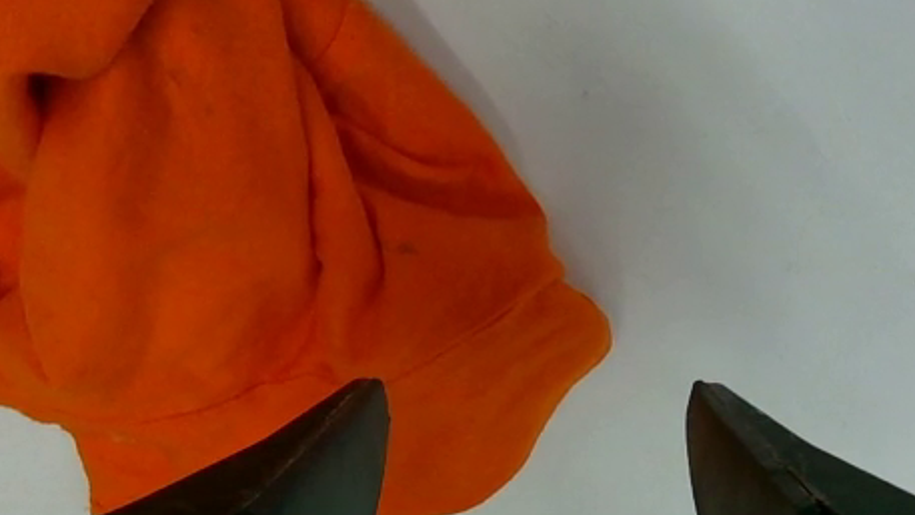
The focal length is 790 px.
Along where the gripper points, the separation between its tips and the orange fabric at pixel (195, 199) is 0.037m.
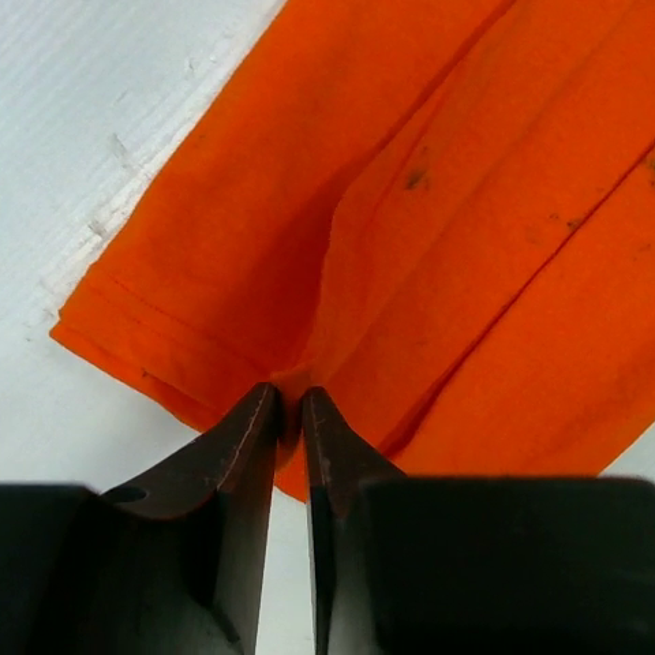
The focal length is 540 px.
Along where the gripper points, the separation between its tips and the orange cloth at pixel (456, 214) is 0.074m.
